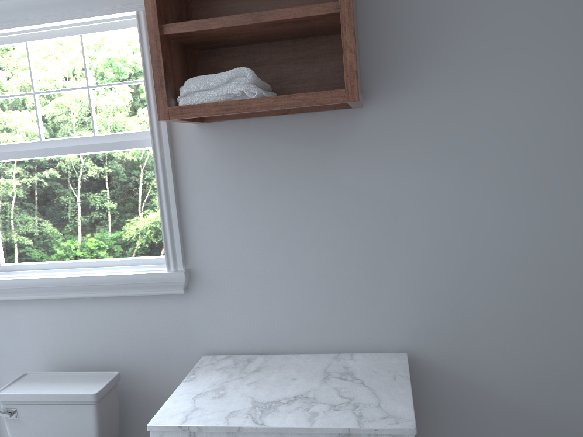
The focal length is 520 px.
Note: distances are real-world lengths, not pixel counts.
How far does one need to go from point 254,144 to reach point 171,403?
38.6 inches

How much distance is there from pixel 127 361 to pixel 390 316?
1.14 m

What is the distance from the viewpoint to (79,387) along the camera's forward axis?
2049 millimetres

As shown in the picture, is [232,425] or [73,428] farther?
[73,428]

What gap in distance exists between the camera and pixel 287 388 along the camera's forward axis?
5.89ft

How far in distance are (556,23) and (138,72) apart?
1379 cm

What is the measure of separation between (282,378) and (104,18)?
1540mm

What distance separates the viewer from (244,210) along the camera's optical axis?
2042 mm

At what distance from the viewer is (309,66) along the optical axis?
1901mm

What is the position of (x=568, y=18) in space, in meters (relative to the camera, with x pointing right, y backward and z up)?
(0.94, -1.75, 0.68)

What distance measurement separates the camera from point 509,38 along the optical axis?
1789 millimetres

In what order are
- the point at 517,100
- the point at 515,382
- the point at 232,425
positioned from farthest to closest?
the point at 515,382, the point at 517,100, the point at 232,425

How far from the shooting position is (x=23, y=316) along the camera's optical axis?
229cm

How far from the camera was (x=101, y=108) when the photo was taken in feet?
45.6

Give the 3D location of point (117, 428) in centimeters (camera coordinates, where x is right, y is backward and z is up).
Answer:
(-72, -216, -87)

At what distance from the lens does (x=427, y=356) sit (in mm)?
2009

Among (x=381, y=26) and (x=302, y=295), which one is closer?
(x=381, y=26)

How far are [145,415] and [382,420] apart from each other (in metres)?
1.18

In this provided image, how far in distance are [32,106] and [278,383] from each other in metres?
13.9

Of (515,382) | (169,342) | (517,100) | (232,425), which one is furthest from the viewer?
(169,342)

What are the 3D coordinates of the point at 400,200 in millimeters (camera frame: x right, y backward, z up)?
(408, -1935, 67)

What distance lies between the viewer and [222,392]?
181 cm

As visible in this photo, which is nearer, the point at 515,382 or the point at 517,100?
the point at 517,100
